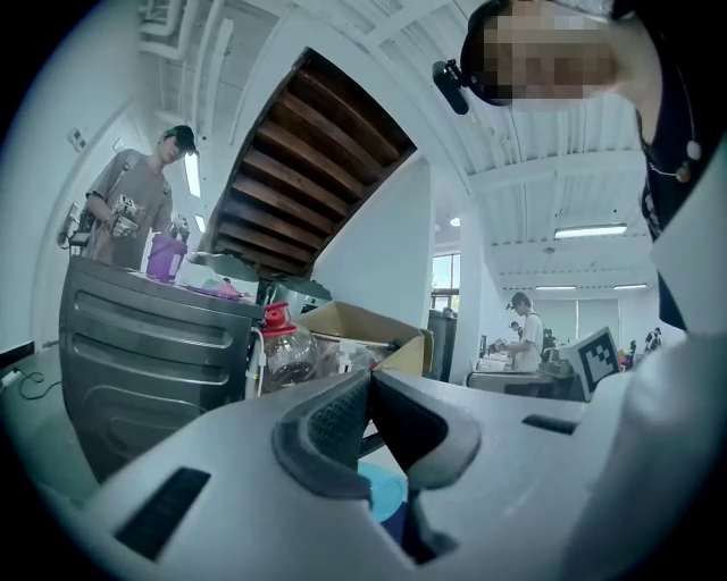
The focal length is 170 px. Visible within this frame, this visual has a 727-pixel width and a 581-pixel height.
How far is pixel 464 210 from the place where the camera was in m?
1.872

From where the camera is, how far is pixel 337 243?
6.871ft

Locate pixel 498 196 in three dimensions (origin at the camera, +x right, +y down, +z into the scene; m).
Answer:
(1.727, -1.184, 1.763)

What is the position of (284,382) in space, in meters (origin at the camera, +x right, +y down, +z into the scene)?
(-0.273, 0.323, 0.499)

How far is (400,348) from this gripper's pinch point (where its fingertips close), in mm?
474

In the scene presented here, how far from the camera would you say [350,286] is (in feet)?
5.581

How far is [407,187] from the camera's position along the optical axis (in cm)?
148.5

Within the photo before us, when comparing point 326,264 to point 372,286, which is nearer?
point 372,286

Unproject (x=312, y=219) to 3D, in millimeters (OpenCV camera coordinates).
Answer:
(-578, -738, 1755)

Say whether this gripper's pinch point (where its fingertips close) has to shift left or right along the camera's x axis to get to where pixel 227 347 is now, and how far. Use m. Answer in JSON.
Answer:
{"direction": "left", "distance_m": 0.326}

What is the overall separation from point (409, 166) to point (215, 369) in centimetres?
206.6

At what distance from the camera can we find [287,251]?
200.5cm

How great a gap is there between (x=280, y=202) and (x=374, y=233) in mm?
991

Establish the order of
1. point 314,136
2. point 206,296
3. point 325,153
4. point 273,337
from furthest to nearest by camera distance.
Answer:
point 325,153 > point 314,136 > point 273,337 > point 206,296

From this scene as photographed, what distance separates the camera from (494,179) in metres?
1.402

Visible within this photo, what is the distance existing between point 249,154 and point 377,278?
5.090 feet

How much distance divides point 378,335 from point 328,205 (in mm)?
1439

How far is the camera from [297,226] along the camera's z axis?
1.846 m

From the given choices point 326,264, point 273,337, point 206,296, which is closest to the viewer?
point 206,296

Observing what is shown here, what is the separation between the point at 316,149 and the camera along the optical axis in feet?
4.121

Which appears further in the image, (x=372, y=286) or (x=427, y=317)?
(x=372, y=286)

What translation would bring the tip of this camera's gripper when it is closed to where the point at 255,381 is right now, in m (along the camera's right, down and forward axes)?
(-0.293, 0.191, 0.253)

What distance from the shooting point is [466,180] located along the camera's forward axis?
4.799 ft

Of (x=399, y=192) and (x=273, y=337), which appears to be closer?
(x=273, y=337)

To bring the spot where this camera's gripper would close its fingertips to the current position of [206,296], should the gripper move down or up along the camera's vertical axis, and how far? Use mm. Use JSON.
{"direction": "up", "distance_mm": 32}

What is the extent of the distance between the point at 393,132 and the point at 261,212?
5.004 ft

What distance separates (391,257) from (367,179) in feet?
2.917
